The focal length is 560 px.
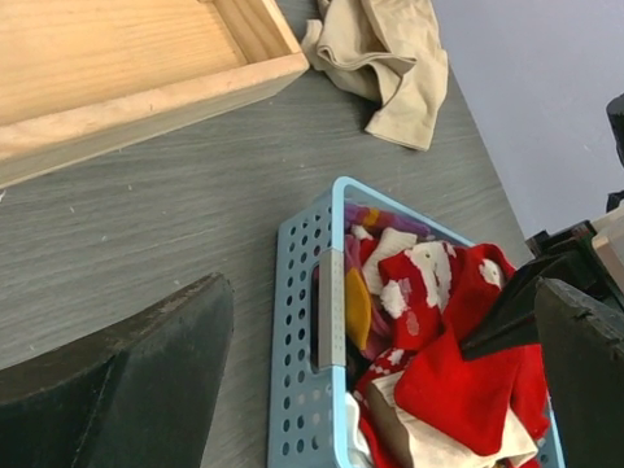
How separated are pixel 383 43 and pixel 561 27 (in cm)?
30.1

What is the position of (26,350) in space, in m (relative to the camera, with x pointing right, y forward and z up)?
(-0.148, 0.318, -0.061)

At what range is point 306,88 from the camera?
564mm

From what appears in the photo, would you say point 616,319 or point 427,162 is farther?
point 427,162

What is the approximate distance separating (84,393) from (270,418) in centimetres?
33.6

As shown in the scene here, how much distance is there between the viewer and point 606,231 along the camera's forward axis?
278 mm

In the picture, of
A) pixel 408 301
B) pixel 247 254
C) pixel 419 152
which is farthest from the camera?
pixel 419 152

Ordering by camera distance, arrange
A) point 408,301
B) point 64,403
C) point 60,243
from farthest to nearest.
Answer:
point 408,301
point 60,243
point 64,403

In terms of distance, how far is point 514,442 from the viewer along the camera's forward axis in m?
0.387

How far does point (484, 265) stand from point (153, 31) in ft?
1.051

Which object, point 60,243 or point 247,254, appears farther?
point 247,254

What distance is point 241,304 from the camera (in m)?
0.421

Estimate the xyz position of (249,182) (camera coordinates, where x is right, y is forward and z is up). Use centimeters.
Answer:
(-4.9, 46.7, 4.2)

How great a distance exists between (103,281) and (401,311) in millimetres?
192

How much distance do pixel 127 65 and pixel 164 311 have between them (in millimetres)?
346

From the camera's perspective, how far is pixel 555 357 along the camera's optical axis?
0.123m

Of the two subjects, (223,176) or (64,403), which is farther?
(223,176)

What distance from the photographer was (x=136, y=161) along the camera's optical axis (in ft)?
1.322

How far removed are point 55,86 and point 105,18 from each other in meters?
0.076

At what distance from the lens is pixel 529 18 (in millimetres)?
772

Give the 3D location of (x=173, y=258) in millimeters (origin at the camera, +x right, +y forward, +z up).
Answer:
(-92, 395, -16)

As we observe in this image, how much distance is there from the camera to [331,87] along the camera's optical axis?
0.593 meters

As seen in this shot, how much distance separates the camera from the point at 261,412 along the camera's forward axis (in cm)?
40.0
